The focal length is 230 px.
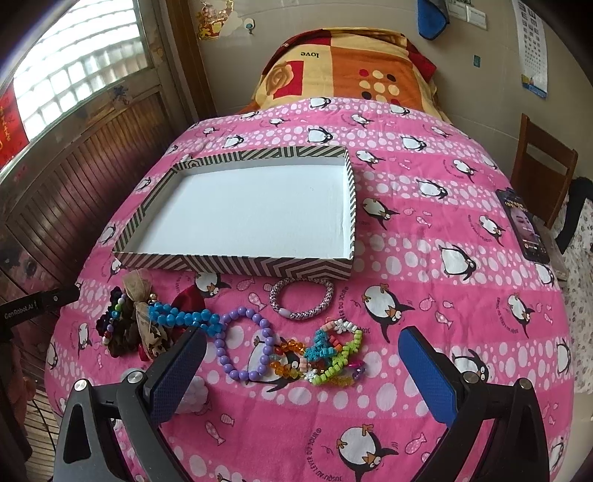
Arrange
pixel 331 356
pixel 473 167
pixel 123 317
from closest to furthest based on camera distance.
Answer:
1. pixel 331 356
2. pixel 123 317
3. pixel 473 167

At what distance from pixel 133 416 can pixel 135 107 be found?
772 millimetres

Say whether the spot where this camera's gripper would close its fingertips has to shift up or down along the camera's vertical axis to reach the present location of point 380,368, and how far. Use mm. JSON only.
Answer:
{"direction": "down", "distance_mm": 56}

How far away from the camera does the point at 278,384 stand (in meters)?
0.178

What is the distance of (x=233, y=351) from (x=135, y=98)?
0.735m

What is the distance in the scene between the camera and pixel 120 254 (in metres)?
0.246

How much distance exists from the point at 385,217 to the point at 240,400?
267mm

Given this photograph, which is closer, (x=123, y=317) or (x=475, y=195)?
(x=123, y=317)

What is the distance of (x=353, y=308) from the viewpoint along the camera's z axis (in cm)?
21.3

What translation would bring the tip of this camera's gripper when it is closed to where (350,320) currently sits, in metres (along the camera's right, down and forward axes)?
(0.048, 0.017, 0.077)

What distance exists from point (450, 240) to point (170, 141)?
85.8 cm

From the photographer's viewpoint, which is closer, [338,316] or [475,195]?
[338,316]

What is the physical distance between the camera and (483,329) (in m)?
0.177

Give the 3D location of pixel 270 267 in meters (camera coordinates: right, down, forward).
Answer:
(-0.027, 0.005, 0.219)

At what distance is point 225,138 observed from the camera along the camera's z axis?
0.465m

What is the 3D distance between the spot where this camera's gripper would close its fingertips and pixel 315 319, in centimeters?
8.5

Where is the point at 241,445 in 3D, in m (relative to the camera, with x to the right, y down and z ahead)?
(-0.048, 0.155, 0.144)

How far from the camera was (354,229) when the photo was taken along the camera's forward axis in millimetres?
218

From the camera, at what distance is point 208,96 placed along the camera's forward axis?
690 millimetres

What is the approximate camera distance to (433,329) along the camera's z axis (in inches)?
7.40

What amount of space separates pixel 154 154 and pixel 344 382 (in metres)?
0.803

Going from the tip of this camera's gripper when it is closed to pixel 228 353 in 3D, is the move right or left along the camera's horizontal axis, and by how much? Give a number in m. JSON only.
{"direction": "left", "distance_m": 0.067}

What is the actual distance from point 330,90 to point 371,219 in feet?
1.436

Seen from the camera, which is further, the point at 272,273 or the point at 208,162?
the point at 208,162

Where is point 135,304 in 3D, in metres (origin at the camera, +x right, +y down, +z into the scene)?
(-0.178, 0.045, 0.200)

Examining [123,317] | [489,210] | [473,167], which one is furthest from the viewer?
[473,167]

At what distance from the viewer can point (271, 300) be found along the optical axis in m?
0.216
